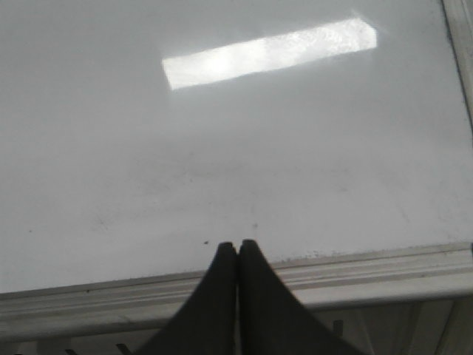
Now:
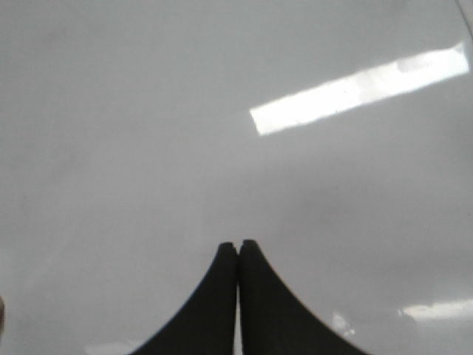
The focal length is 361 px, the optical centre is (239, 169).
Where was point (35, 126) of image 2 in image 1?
out of view
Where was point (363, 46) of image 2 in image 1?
out of view
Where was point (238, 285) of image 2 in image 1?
on the gripper
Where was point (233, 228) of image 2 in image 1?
[51, 51]
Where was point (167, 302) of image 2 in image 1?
out of view
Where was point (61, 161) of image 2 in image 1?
out of view
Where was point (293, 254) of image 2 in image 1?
[136, 92]
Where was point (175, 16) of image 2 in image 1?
out of view
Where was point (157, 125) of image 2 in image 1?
out of view
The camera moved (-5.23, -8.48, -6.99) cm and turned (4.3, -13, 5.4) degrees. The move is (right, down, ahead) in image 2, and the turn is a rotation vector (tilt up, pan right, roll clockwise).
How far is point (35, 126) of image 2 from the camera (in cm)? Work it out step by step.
Match in image 1: out of view, so can't triangulate
Depth ≈ 36.3 cm
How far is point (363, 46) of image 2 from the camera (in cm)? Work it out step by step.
Match in image 1: out of view, so can't triangulate
Depth ≈ 28.0 cm
